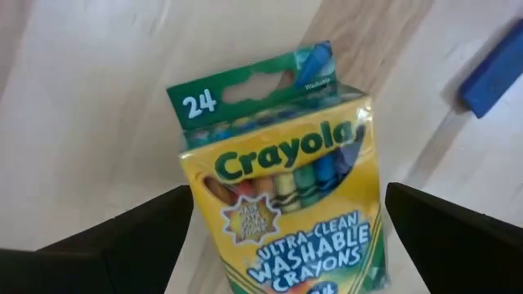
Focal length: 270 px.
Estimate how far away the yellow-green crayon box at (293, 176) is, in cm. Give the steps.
True span: about 6.5 cm
Endpoints: (193, 196), (376, 160)
Apparent span = sqrt((376 - 193)^2 + (196 - 160)^2) = 187 px
Distance = focal length * true span / apparent span = 270 * 6.5 / 187 = 9.4 cm
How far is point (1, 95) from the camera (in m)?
0.092
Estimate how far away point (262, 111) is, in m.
0.106
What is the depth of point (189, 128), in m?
0.108
